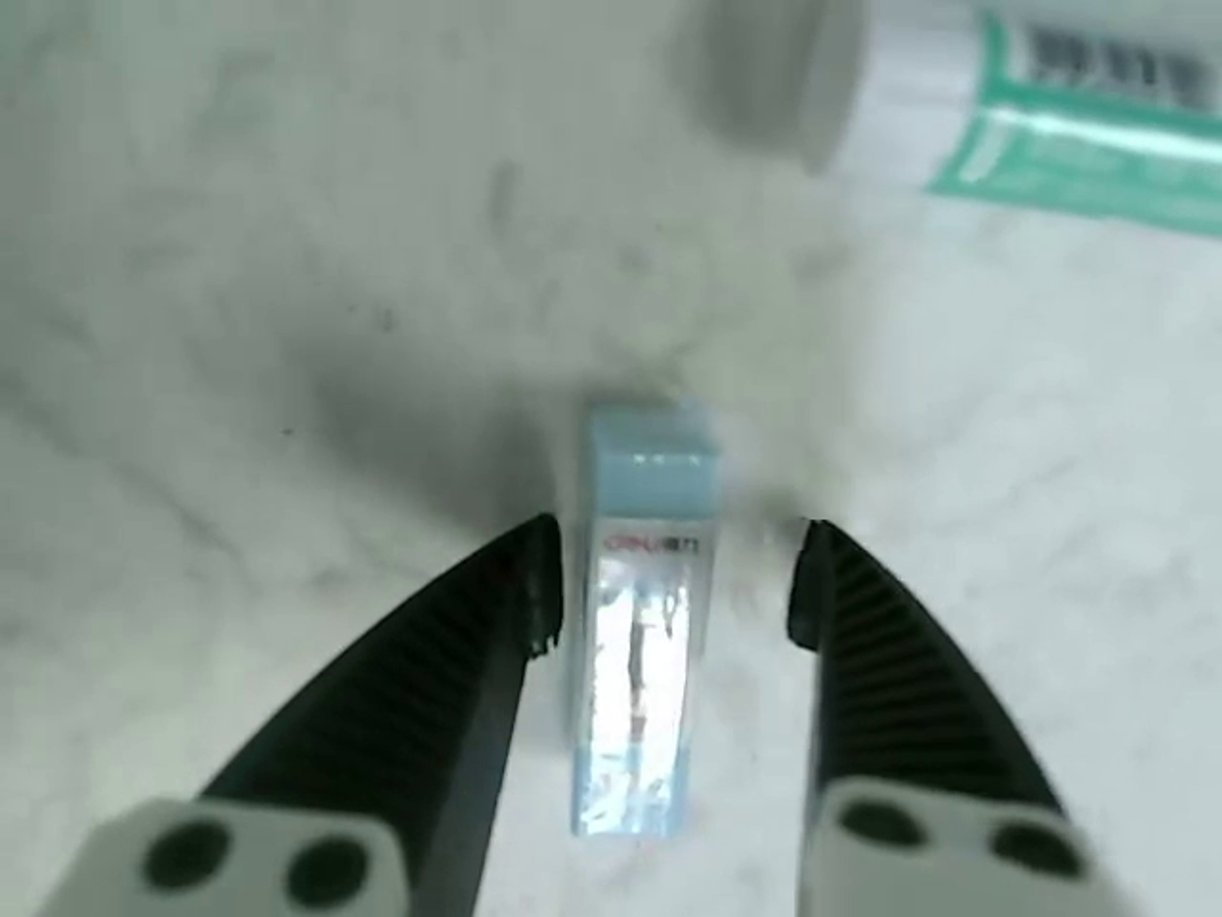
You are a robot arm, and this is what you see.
How long do you think the small light-blue box at (640,614) is? About 6.7 cm.
I want to know how far the small light-blue box at (640,614) is from the camera. About 12.3 cm.
Determine the physical width of the small light-blue box at (640,614). About 1.8 cm.
Distance of the green-and-white printed strip at (1098,94) from the lens? About 10.4 cm.
